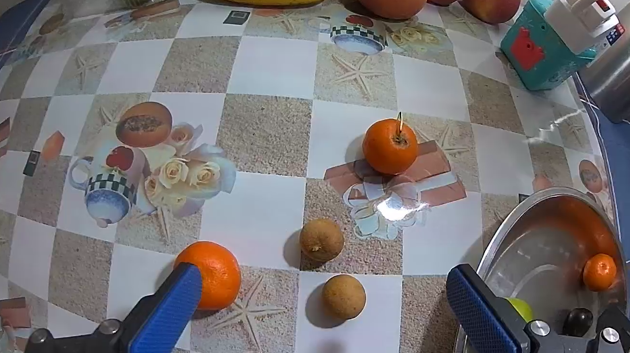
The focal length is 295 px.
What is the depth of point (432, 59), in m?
0.241
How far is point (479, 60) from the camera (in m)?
0.252
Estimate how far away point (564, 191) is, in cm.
17.6
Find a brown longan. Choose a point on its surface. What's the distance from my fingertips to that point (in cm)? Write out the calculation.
Where the fingertips would meet: at (320, 254), depth ~ 13.1 cm
Brown longan: at (343, 297), depth ~ 14.9 cm
Forward = object depth - fingertip depth = 14.9 - 13.1 = 1.8 cm
Right of the fingertips ~ 1.2 cm
Down from the fingertips ~ 2.9 cm
Distance = sqrt(forward**2 + right**2 + down**2) = sqrt(1.8**2 + 1.2**2 + 2.9**2) = 3.6 cm
